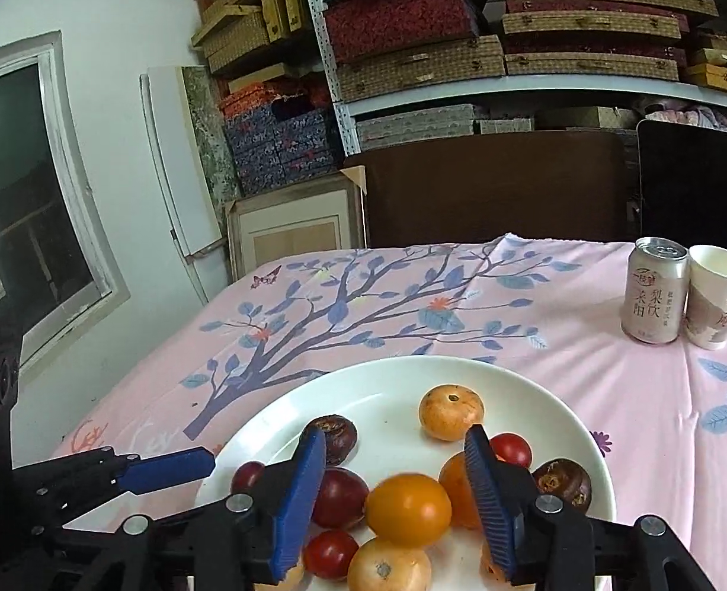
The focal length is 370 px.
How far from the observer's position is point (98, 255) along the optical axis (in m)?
1.113

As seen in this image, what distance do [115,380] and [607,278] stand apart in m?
1.441

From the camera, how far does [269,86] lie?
135.3cm

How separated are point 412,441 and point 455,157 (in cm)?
98.9

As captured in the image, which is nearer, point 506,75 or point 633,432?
point 633,432

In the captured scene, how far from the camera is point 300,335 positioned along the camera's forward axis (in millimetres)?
429

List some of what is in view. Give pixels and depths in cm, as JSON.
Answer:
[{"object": "orange", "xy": [407, 510], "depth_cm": 13.8}]

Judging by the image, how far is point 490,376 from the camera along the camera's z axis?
0.247m

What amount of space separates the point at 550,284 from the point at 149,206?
4.562ft

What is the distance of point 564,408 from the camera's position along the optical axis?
19.6 centimetres

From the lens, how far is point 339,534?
16.5 cm

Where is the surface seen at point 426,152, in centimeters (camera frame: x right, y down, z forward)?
(18.7, -45.6, 107.8)

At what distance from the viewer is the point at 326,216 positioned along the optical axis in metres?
1.252

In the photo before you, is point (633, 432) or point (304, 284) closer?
point (633, 432)

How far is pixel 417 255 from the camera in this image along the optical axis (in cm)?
55.5

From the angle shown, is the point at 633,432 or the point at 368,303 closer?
the point at 633,432

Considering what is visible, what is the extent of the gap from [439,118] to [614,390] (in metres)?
1.045

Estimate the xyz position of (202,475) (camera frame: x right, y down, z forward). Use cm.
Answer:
(-9.5, 9.9, 17.7)
